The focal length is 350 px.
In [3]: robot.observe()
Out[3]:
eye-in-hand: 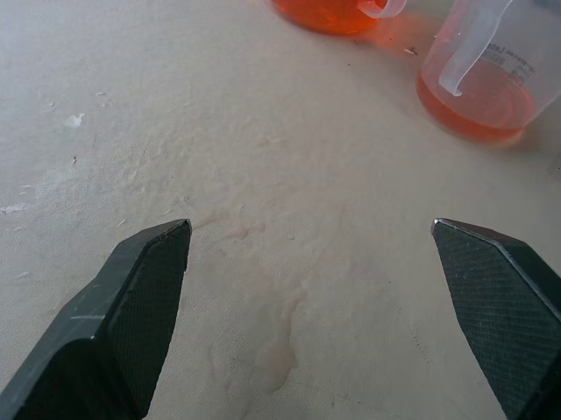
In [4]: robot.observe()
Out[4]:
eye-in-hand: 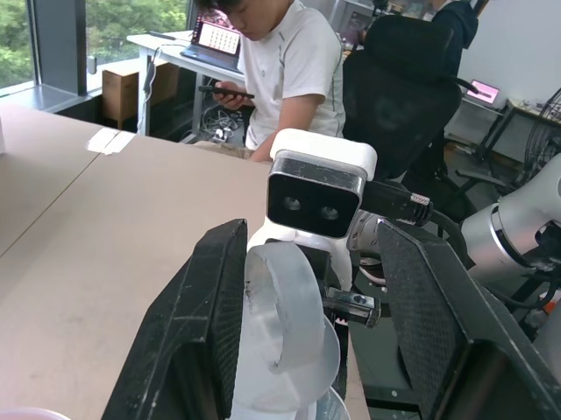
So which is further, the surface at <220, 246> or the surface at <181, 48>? The surface at <181, 48>, it's more distant.
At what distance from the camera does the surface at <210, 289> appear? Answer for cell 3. About 12.3 centimetres.
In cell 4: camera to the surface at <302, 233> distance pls It's about 18.0 centimetres away.
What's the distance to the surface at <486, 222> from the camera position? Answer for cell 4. Depth: 29.7 centimetres.
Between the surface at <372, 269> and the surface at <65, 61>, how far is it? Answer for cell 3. Around 18.0 centimetres.
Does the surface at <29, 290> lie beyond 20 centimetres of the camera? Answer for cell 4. Yes
